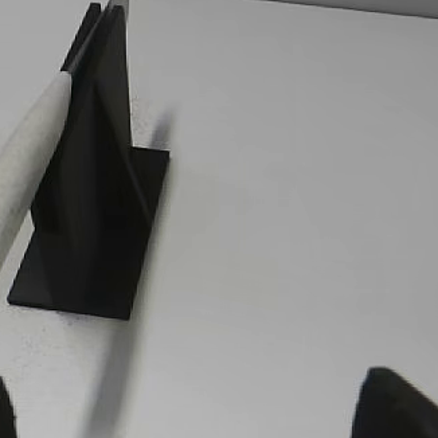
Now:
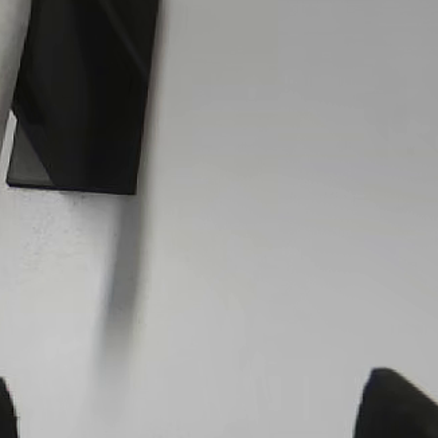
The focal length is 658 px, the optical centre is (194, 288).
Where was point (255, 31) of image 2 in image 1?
[249, 200]
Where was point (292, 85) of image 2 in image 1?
[280, 243]
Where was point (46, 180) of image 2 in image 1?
[46, 299]
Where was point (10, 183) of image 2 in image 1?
[10, 301]
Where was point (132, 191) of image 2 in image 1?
[126, 316]
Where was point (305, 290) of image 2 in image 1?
[289, 421]
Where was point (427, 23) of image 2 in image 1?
[399, 207]
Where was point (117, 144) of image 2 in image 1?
[117, 275]
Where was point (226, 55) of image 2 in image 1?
[222, 215]
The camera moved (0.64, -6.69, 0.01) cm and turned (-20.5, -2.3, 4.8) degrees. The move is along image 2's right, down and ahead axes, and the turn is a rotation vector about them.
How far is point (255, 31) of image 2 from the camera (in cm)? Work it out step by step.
Match in image 1: (249, 200)
Lens distortion: small
Corrected for the turn = (249, 200) rotated by (20.5, 2.3, -4.8) degrees = (265, -71)
Shift in y = -71 - 31 = -102 px
Pixels from centre = -71 - 288 = -359 px
Depth = (focal length * move down - pixels from centre * move ahead) / shift = (658 * (-6.69) - (-359) * 0.01) / (-102) = (-4402.02 - (-3.59)) / (-102) = -4398.43 / (-102) = 43.1 cm
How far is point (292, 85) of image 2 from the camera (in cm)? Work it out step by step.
Match in image 1: (280, 243)
Lens distortion: small
Corrected for the turn = (280, 243) rotated by (20.5, 2.3, -4.8) degrees = (302, -21)
Shift in y = -21 - 85 = -106 px
Pixels from centre = -21 - 288 = -309 px
Depth = (focal length * move down - pixels from centre * move ahead) / shift = (658 * (-6.69) - (-309) * 0.01) / (-106) = (-4402.02 - (-3.09)) / (-106) = -4398.93 / (-106) = 41.5 cm
